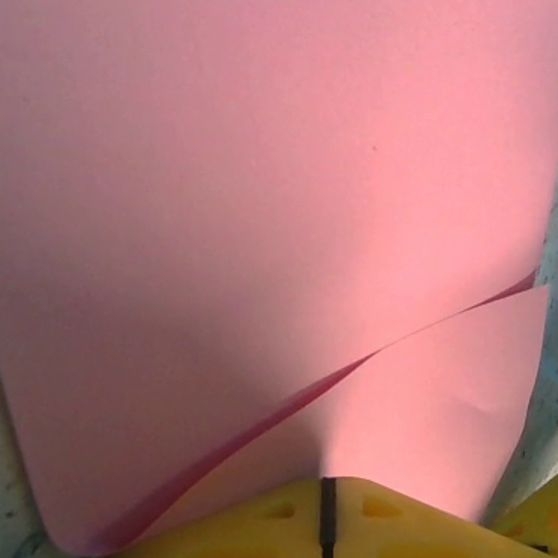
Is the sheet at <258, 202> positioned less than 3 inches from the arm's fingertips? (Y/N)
Y
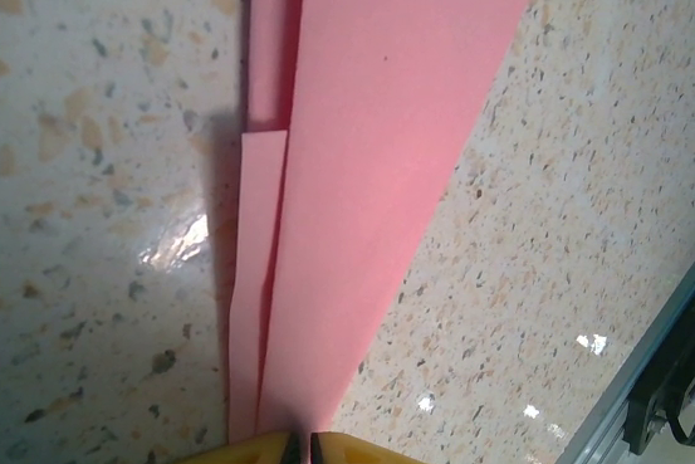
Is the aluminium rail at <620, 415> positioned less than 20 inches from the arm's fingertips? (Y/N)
Y
